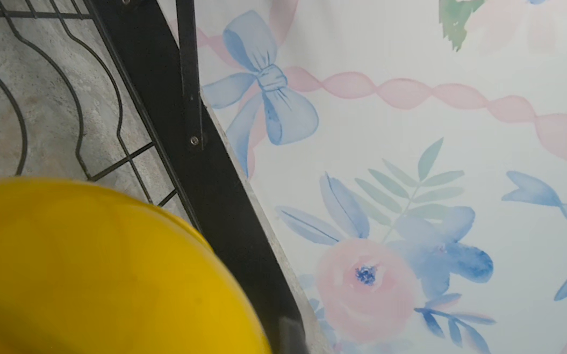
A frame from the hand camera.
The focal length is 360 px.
For this image, determine the depth of the surface at <239, 151>. Answer in inches.
Answer: 16.6 inches
What's the length of the vector from the surface at <420, 136> to the surface at <66, 106>? Answer in inches.
Answer: 12.9 inches
Which is at less depth: the surface at <66, 106> or the surface at <420, 136>?
Answer: The surface at <66, 106>
Which sits closer to the camera, the surface at <8, 127> or the surface at <270, 136>, in this frame?
Answer: The surface at <8, 127>
what is distance of the surface at <314, 43> to the camera
Answer in inches.
Answer: 14.4 inches
Length of the straight line joining the surface at <250, 37> and the surface at <8, 127>? Answer in inches.
Answer: 9.8 inches
How far is the surface at <239, 151> away from the surface at <270, 136>? Answer in inches.
Answer: 1.6 inches
